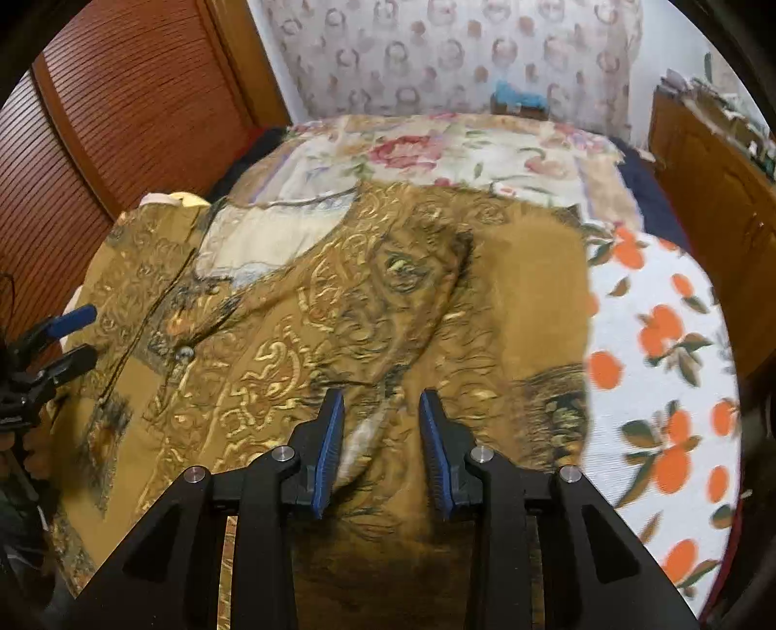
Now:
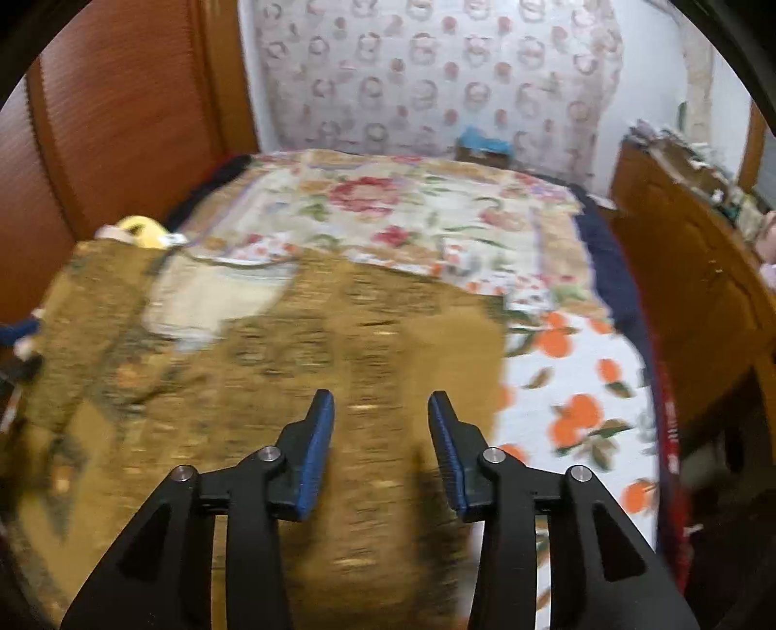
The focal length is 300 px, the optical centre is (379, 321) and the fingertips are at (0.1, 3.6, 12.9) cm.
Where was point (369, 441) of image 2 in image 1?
[459, 350]
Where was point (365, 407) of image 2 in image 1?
[452, 316]
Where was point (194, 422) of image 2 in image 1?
[252, 355]
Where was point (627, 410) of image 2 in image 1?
[704, 326]
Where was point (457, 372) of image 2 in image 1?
[538, 278]
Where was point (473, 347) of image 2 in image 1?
[551, 255]
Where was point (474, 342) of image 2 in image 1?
[551, 250]
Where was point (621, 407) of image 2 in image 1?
[699, 323]
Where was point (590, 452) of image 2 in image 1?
[677, 364]
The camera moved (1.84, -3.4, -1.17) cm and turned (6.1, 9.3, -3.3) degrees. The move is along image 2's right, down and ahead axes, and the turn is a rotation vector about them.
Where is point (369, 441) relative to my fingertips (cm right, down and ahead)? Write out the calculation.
Match in image 1: (459, 350)
Lens distortion: too large to triangulate
Depth by eye ≈ 14.9 cm
Right of the camera ≈ -0.5 cm
Down from the camera ≈ 6.3 cm
Offset = (right, down, depth) - fingertips = (-0.5, 6.3, 14.9) - (0.1, 3.6, 12.9) = (-0.6, 2.7, 2.0) cm
Between the fingers? no
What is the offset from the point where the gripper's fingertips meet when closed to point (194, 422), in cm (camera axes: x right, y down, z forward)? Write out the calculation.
Match in image 1: (252, 355)
Lens distortion: too large to triangulate
Depth by eye ≈ 15.7 cm
Right of the camera ≈ -11.8 cm
Down from the camera ≈ 6.5 cm
Offset = (right, down, depth) - fingertips = (-11.8, 6.5, 15.7) - (0.1, 3.6, 12.9) = (-11.9, 2.9, 2.8) cm
Between the fingers? no
